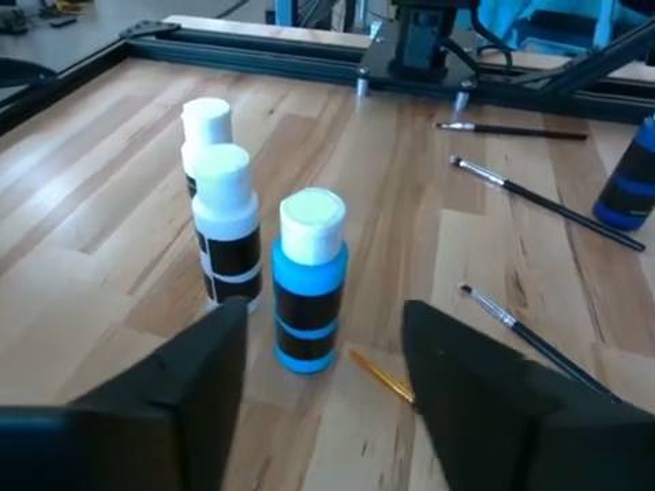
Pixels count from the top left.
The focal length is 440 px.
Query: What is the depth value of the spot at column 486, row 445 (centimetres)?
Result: roughly 6.9 centimetres
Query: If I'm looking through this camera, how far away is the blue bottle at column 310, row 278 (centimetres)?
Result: roughly 18.6 centimetres
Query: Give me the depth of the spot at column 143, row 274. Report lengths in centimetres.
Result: roughly 27.7 centimetres
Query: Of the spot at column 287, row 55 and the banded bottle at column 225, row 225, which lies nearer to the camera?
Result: the banded bottle at column 225, row 225
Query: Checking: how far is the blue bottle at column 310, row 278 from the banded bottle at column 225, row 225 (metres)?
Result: roughly 0.054 metres
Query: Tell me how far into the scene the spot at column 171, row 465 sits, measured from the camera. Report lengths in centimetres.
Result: roughly 5.1 centimetres
